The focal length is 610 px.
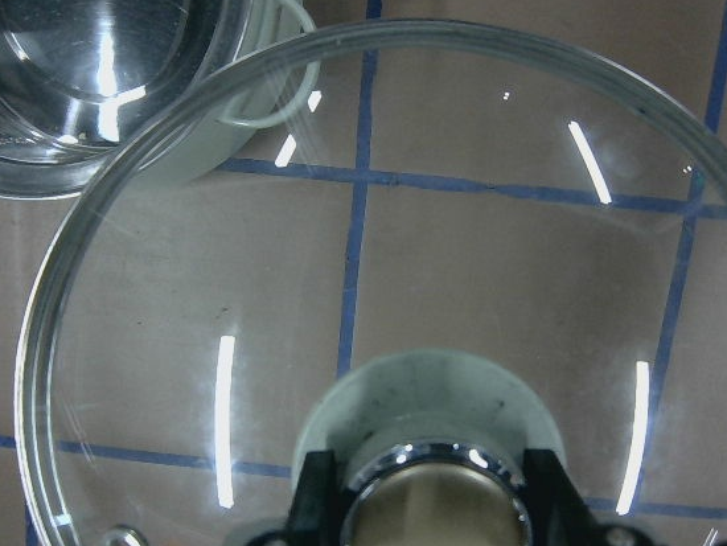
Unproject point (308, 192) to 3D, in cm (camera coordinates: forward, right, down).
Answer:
(44.1, -3.9, -5.8)

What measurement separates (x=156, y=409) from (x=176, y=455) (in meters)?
0.039

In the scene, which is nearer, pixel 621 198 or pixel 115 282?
pixel 621 198

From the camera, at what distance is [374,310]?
1.499 ft

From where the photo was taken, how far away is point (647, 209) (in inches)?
16.83

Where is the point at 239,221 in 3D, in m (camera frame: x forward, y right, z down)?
(0.449, -0.090, -0.038)

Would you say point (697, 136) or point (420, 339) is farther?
point (420, 339)

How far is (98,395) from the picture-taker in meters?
0.471

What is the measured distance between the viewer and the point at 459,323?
45.5 cm

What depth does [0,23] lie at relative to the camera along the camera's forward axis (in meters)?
0.385

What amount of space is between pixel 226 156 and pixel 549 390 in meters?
0.289

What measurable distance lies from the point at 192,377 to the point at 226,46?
265 mm

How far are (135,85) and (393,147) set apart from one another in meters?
0.172

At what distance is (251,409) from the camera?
47.7 centimetres

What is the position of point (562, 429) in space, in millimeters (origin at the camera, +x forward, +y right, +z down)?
(466, 152, 119)

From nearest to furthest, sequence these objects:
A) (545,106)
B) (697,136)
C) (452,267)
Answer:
(697,136), (545,106), (452,267)

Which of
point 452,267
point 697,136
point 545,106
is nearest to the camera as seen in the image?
point 697,136

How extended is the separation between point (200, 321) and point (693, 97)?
0.384 meters

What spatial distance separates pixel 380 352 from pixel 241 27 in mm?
256

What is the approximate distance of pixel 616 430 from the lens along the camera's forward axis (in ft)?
1.525

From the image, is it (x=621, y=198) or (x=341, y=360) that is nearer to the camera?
(x=621, y=198)

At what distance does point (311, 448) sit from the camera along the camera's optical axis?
0.505 ft

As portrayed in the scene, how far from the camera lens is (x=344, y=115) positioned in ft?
1.404
